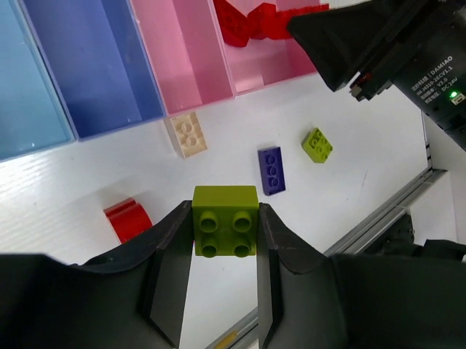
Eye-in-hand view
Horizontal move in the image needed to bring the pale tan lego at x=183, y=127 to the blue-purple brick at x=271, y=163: right.
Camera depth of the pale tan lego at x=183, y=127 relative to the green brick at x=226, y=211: farther.
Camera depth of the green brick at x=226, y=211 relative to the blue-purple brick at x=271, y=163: closer.
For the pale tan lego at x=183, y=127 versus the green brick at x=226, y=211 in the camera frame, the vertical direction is up.
